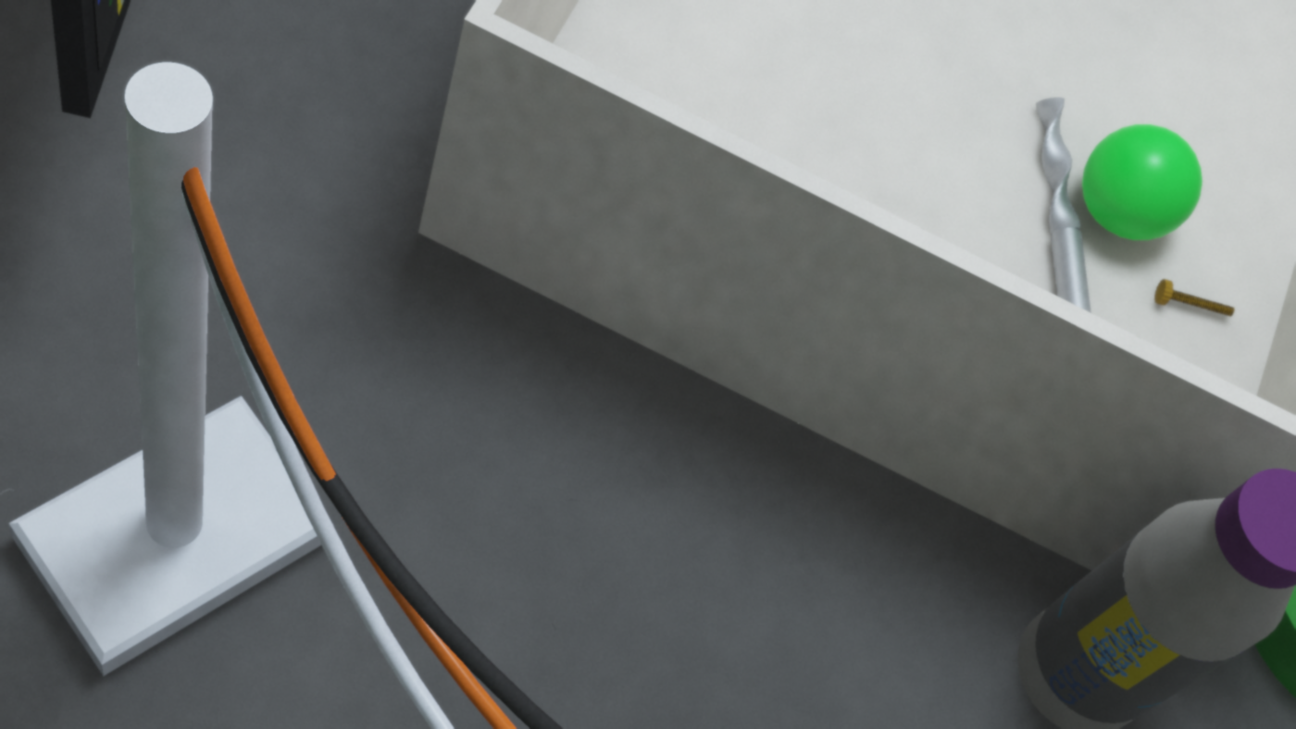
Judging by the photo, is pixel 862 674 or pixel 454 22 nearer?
pixel 862 674

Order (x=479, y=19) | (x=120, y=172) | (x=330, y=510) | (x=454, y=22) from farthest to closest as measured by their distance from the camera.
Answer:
(x=454, y=22) > (x=120, y=172) > (x=330, y=510) > (x=479, y=19)

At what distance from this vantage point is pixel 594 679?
0.57 m

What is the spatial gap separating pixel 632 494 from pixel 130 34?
0.781 feet

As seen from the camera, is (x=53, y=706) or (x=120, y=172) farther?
(x=120, y=172)

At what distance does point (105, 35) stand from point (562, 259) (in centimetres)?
16.5

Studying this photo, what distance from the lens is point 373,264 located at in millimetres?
621

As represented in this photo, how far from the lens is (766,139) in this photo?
2.221 feet

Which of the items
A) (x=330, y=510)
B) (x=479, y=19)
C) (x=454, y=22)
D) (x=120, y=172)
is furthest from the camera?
(x=454, y=22)

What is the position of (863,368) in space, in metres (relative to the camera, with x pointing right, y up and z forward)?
(0.068, -0.001, 0.587)

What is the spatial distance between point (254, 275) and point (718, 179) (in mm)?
169

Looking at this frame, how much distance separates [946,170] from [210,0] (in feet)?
0.90

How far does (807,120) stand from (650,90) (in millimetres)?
60

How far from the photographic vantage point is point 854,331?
0.57 meters

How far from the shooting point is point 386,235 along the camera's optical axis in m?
0.63

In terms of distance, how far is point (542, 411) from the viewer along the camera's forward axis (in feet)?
2.00

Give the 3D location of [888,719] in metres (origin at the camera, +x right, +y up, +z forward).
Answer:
(0.077, -0.113, 0.588)

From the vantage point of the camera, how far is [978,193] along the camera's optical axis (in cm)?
68.7

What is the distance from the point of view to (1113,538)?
0.61 metres

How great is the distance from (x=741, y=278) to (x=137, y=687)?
0.22 metres

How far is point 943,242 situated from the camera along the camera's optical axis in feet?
1.73

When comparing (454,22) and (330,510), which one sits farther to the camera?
(454,22)

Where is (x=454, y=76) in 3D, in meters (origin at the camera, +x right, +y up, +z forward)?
(-0.058, 0.086, 0.550)
